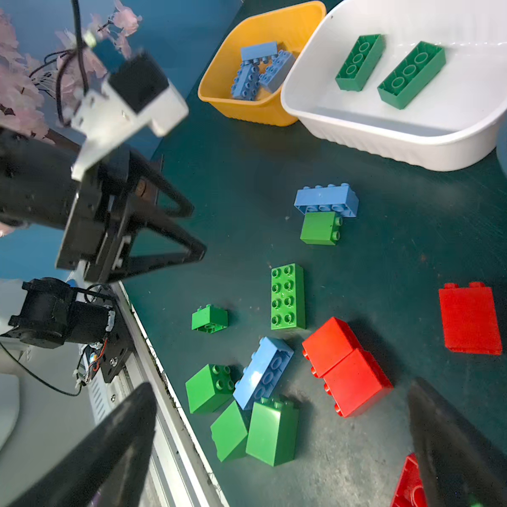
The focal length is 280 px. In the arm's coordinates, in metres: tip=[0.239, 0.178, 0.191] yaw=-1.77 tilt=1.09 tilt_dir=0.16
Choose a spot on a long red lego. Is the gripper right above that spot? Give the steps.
Long red lego: pixel (333, 342)
Spot straight below the gripper: (398, 399)
Offset right in the image: about -0.039 m
Offset up in the image: about 0.040 m
Image right, in the arm's axes = (cos(yaw), sin(yaw)) = (cos(-1.77), sin(-1.77)) = (-0.198, -0.980)
Image up, in the arm's axes = (-sin(yaw), cos(yaw)) = (0.980, -0.198)
Move = offset right * image right + offset up * image up = -0.039 * (-0.198, -0.980) + 0.040 * (0.980, -0.198) = (0.047, 0.030) m
Target = tip + move = (0.239, 0.178) + (0.047, 0.030) = (0.286, 0.208) m
Length of the move = sqrt(0.047^2 + 0.030^2) = 0.056 m
Lined up (within 0.02 m)? 0.056 >= 0.02, so no
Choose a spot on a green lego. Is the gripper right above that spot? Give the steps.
Green lego: pixel (417, 69)
Spot straight below the gripper: (398, 399)
Offset right in the image: about 0.087 m
Offset up in the image: about 0.293 m
Image right, in the arm's axes = (cos(yaw), sin(yaw)) = (cos(-1.77), sin(-1.77)) = (-0.198, -0.980)
Image up, in the arm's axes = (-sin(yaw), cos(yaw)) = (0.980, -0.198)
Move = offset right * image right + offset up * image up = 0.087 * (-0.198, -0.980) + 0.293 * (0.980, -0.198) = (0.270, -0.143) m
Target = tip + move = (0.239, 0.178) + (0.270, -0.143) = (0.509, 0.035) m
Length of the move = sqrt(0.270^2 + (-0.143)^2) = 0.306 m
Lined up (within 0.02 m)? 0.306 >= 0.02, so no
